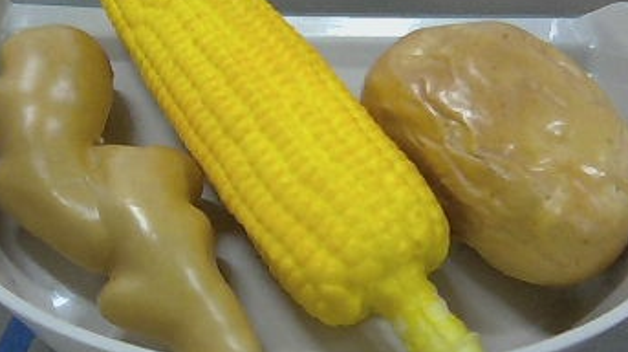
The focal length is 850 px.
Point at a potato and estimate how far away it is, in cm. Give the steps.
Pixel: (526, 151)
Opposite edges: (436, 28), (603, 270)
Size in pixels = √((603 − 436)² + (270 − 28)²) = 294 px
True size ≈ 8.1 cm
Distance = focal length × true size ÷ size in pixels = 850 × 8.1 ÷ 294 = 23.4 cm
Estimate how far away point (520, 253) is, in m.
0.230
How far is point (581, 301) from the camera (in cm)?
24.3
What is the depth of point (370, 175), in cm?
22.2
